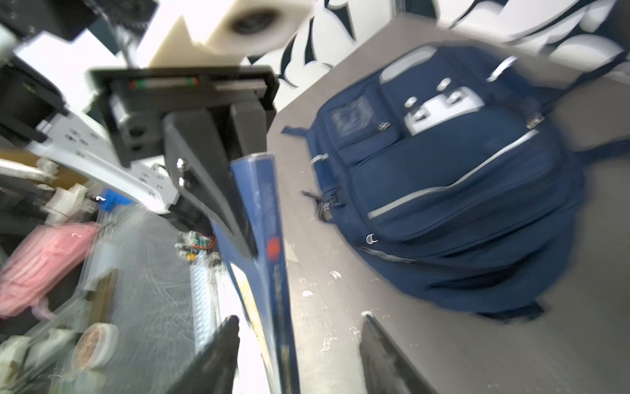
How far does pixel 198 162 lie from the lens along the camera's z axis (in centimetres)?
10.9

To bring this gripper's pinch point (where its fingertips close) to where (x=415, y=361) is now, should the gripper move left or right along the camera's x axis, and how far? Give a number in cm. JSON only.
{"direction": "right", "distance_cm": 3.5}

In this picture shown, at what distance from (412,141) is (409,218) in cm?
13.6

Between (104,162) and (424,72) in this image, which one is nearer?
(104,162)

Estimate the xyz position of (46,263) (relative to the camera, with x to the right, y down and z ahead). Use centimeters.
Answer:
(-98.5, 23.5, 84.9)

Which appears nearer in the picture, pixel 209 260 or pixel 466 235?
pixel 466 235

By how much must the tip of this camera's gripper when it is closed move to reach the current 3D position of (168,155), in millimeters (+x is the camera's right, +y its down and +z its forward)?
(-74, -73, 31)

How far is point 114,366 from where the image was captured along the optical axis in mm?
496

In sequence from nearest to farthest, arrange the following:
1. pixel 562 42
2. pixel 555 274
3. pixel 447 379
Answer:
1. pixel 555 274
2. pixel 447 379
3. pixel 562 42

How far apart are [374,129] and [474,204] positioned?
0.216 metres

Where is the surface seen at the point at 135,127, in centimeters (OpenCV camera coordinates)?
(-8.0, -3.2, 10.7)

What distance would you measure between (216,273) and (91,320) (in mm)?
416

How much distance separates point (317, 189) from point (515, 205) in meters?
0.319

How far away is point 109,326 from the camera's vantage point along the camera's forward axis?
55.5 centimetres

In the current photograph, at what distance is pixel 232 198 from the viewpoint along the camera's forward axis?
0.111 m

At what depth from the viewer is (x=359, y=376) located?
0.997 ft

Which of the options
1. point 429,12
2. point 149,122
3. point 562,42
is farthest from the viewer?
point 429,12

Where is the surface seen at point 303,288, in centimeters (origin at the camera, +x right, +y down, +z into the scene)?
(0.2, 15.1, 39.8)

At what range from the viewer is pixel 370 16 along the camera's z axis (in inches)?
26.79

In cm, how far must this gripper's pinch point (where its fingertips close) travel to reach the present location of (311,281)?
31.7

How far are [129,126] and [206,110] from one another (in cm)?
3.6

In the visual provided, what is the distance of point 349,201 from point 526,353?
271 millimetres

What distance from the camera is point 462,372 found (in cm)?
26.4

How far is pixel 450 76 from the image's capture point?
40.5 centimetres

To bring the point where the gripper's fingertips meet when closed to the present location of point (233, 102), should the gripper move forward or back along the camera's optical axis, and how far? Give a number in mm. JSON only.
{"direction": "forward", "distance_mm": 36}

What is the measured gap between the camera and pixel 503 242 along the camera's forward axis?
0.254m

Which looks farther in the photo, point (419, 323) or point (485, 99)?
point (485, 99)
